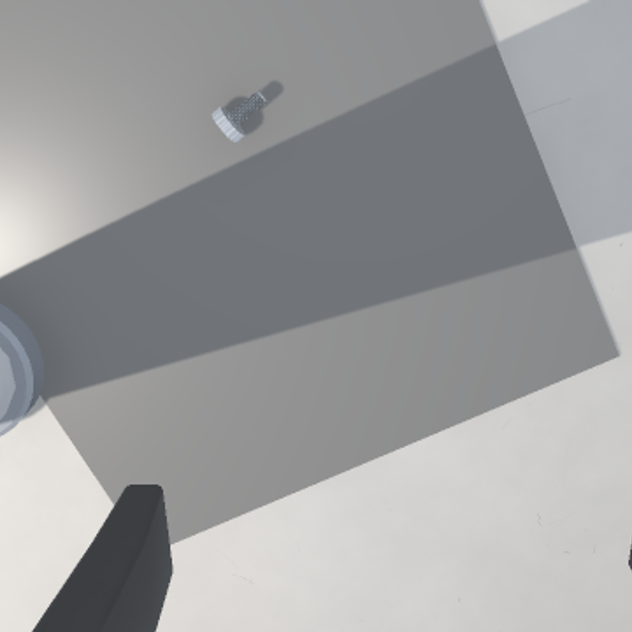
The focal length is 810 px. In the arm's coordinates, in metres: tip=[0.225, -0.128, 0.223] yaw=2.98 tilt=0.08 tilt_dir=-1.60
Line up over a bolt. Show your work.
Bolt: at (237, 116)
Going straight down, the gripper lands at: (371, 202)
Error right in the image ~ -0.070 m
Error up in the image ~ 0.049 m
Image right, in the arm's axes = (cos(yaw), sin(yaw)) = (cos(2.98), sin(2.98)) = (-0.987, 0.161)
Image up, in the arm's axes = (-sin(yaw), cos(yaw)) = (-0.161, -0.987)
Move = error right * image right + error up * image up = -0.070 * (-0.987, 0.161) + 0.049 * (-0.161, -0.987) = (0.061, -0.060) m
Goal = tip + move = (0.225, -0.128) + (0.061, -0.060) = (0.286, -0.188) m
Length of the move = sqrt(0.061**2 + (-0.060)**2) = 0.086 m
Lined up already (within 0.02 m)? 0.086 >= 0.02, so no
